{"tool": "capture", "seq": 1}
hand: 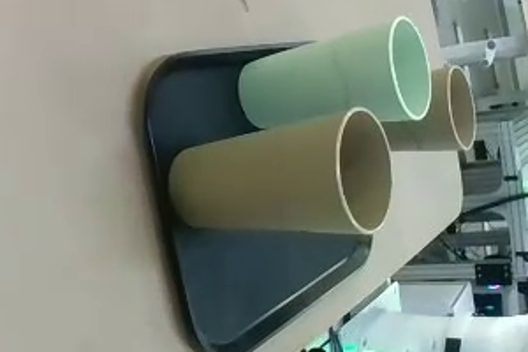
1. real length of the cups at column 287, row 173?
168 mm
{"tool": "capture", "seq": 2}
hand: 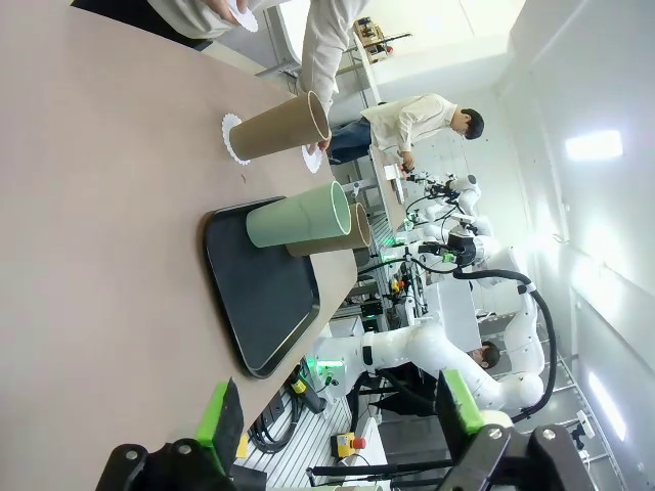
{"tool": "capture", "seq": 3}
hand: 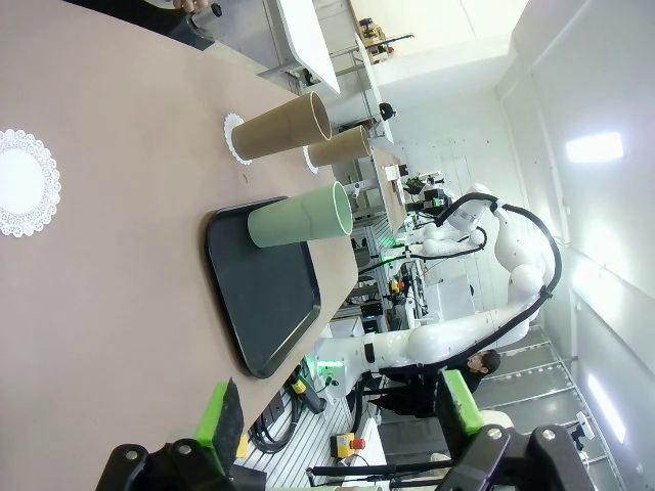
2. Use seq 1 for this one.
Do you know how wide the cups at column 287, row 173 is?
72 mm
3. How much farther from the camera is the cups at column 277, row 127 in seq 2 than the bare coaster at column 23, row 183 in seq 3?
327 mm
